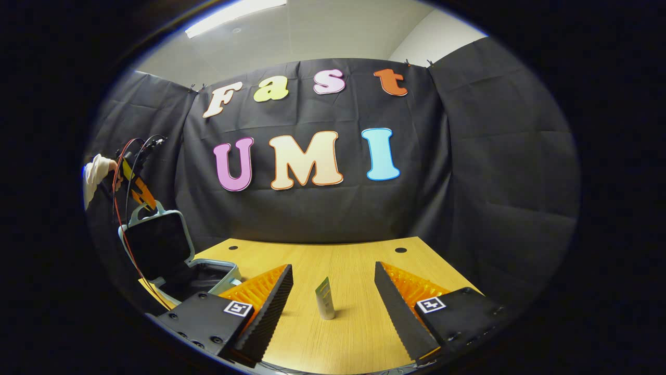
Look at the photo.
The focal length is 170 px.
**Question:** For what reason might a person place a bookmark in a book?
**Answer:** A person might use a bookmark in order to find the same page again when resuming reading.

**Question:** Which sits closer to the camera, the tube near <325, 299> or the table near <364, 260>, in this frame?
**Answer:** The tube.

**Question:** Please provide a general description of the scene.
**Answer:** A light wooden table stands before black fabric curtains, on which colourful letters spell "Fast UMI". A small tube-like container stands upright on the table between two black and orange gripper jaws, and an open, pale blue-green case lies to the left. Some cables and a white object are visible at the far left.

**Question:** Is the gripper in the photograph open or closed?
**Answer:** The gripper is open, with its two jaws held well apart.

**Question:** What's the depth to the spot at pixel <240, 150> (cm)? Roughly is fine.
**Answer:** 83 centimetres.

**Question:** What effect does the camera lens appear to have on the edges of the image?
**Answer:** The wide-angle lens surrounds the view with a dark, rounded border.

